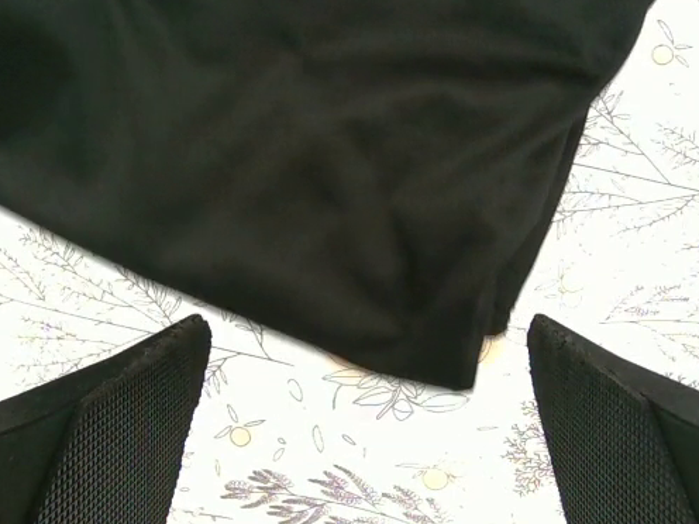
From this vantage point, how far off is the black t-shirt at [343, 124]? The black t-shirt at [343, 124] sits about 22.5 cm away.
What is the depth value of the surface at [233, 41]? Estimated at 22.2 cm.
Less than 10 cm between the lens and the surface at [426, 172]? No
